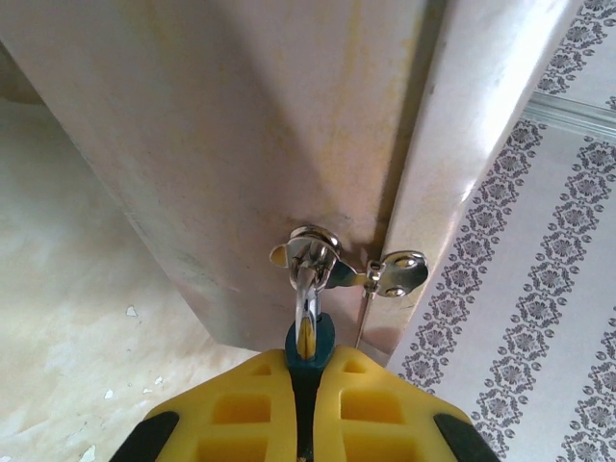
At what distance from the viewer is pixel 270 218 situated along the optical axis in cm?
8.6

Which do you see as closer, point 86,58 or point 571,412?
point 86,58

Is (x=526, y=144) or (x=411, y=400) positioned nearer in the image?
(x=411, y=400)

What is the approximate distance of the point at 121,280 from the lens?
19.1cm

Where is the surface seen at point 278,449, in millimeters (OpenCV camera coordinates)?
(-3, 31, 55)

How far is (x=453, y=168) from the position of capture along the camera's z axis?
0.06 metres

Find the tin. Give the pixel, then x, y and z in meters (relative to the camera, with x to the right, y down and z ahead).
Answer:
(242,144), at (-0.011, -0.017, 0.071)

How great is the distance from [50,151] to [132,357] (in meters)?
0.14

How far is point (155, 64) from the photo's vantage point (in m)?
0.06

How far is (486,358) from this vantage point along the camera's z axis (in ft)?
2.15

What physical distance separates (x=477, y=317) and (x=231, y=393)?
0.69m

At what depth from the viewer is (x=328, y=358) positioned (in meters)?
0.08

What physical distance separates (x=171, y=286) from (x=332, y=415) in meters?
0.19

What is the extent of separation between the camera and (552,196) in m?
0.68

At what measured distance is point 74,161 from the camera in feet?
0.47

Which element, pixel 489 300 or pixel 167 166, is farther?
pixel 489 300

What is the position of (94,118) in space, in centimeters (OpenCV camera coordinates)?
(-4.1, -2.3, 7.5)

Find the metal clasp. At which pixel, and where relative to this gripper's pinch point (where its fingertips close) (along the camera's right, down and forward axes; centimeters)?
(397, 272), offset (2.0, -2.6, -1.0)

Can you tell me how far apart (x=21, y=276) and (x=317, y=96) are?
141 mm
